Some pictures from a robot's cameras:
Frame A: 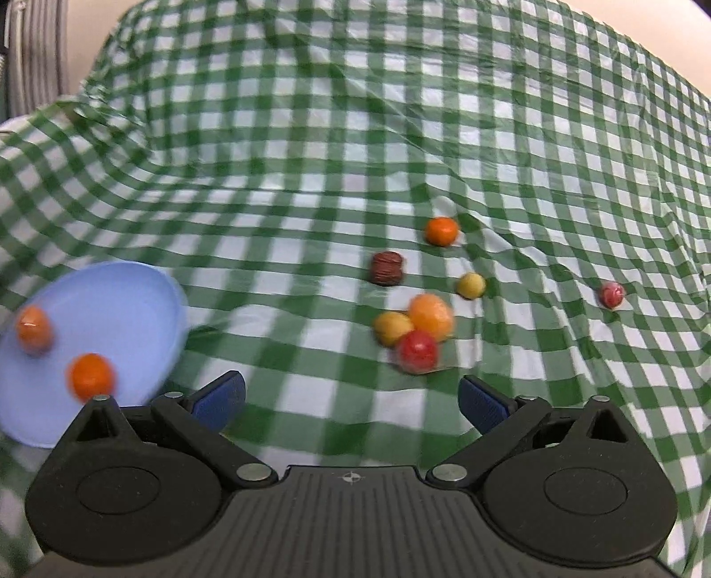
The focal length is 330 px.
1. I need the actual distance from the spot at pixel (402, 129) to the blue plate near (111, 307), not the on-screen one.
447 millimetres
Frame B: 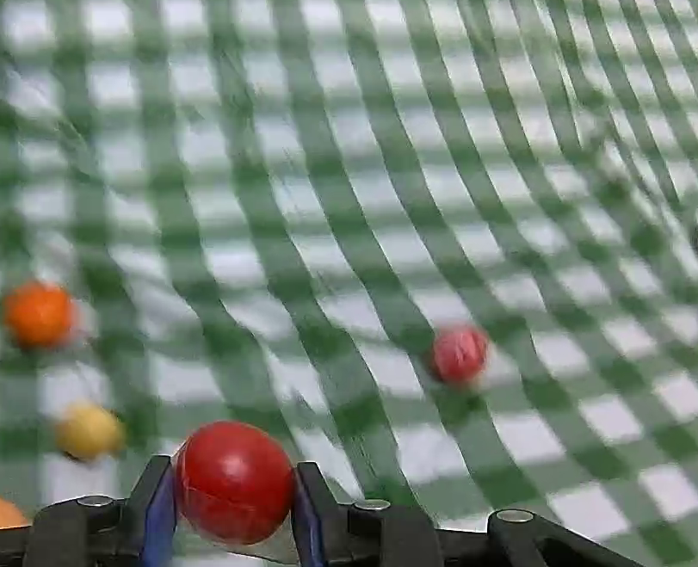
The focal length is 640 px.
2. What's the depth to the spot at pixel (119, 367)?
298 millimetres
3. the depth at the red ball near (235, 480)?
121 millimetres
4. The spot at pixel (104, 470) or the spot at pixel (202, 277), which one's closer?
The spot at pixel (104, 470)
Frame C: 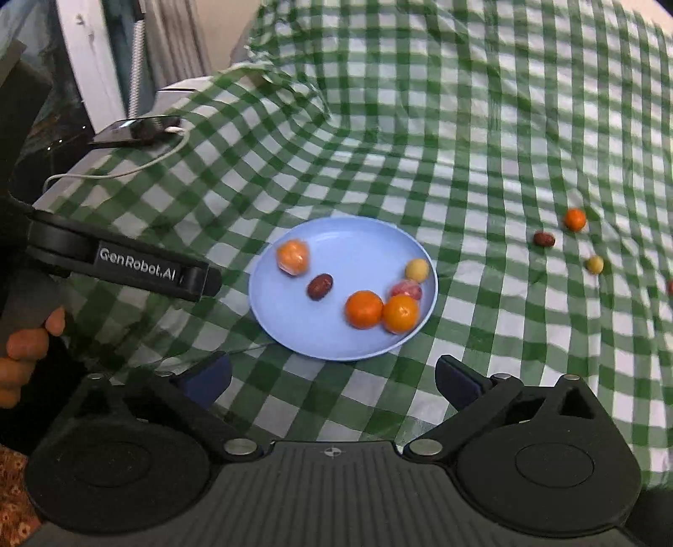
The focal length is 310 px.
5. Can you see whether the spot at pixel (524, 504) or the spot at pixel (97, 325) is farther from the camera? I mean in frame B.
The spot at pixel (97, 325)
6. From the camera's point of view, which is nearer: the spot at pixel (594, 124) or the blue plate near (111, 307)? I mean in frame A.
The blue plate near (111, 307)
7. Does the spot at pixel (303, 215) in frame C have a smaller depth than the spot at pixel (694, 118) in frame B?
Yes
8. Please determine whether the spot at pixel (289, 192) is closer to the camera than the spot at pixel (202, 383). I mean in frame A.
No
